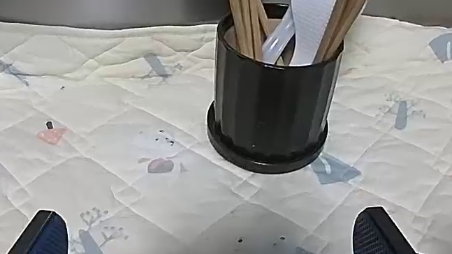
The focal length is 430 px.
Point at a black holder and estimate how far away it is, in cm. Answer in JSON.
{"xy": [267, 116], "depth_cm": 33.5}
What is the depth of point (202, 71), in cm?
47.7
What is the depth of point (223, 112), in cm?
36.4
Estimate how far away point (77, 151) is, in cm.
38.3
